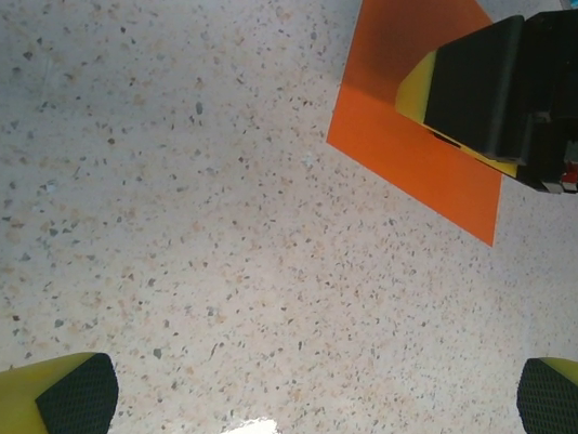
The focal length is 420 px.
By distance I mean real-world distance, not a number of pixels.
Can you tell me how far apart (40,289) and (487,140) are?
184mm

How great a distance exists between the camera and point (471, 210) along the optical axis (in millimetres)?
319

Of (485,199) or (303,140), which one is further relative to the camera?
(485,199)

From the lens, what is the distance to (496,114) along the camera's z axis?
0.580 feet

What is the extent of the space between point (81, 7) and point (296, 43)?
0.340ft

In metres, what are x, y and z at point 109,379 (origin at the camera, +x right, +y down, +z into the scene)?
(-0.039, 0.035, 0.093)

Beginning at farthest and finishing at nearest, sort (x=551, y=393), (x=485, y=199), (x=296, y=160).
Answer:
(x=485, y=199) > (x=296, y=160) > (x=551, y=393)

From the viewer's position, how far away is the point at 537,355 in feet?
1.232

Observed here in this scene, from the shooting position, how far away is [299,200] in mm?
219

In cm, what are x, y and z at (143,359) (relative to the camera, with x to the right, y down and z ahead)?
(-5.7, 5.7, 16.9)

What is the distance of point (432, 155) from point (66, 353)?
246mm

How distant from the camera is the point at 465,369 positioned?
11.96 inches

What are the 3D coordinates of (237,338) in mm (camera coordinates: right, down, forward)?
(-23, 56, 194)

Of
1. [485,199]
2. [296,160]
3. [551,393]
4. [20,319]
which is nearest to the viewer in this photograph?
[551,393]

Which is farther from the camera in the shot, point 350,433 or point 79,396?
point 350,433

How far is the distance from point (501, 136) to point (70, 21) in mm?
178

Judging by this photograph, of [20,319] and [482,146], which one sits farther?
[482,146]

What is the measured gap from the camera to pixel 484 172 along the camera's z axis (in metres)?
0.334

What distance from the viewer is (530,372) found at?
0.278 ft

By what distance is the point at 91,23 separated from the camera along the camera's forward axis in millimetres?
165

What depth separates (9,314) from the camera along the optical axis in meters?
0.144

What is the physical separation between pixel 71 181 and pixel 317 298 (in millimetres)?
128

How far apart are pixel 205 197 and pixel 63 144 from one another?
0.190 feet
